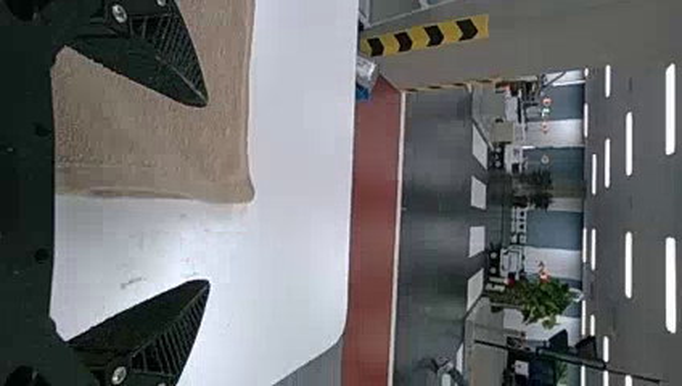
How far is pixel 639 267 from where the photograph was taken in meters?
6.208

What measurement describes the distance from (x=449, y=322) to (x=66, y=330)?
5.407 metres

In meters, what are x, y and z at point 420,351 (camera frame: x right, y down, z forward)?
(0.802, 1.726, 3.750)

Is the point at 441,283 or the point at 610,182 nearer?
the point at 441,283

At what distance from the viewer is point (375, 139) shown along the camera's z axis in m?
2.575

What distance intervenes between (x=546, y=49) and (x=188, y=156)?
7.892ft

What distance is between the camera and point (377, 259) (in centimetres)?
263.2

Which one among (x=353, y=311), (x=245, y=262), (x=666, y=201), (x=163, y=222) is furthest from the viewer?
(x=666, y=201)

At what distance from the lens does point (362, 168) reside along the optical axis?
239.6cm

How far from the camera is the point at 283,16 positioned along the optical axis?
1.267 ft

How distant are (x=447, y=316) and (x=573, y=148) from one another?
11198 millimetres

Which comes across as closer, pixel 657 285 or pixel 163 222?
pixel 163 222

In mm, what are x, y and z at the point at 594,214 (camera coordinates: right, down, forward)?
(7875, 737, 10987)

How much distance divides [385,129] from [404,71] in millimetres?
455

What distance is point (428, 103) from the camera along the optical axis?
3.859m

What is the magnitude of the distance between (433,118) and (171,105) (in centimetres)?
405.2

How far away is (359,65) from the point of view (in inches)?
82.44

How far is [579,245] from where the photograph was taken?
513.08 inches

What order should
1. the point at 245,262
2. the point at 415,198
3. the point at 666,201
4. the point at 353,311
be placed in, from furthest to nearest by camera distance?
1. the point at 666,201
2. the point at 415,198
3. the point at 353,311
4. the point at 245,262

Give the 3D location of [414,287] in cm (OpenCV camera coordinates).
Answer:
(67.8, 95.4, 348.2)

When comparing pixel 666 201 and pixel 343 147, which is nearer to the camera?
pixel 343 147

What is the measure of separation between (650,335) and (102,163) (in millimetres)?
7771

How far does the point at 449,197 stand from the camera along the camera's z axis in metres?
4.907
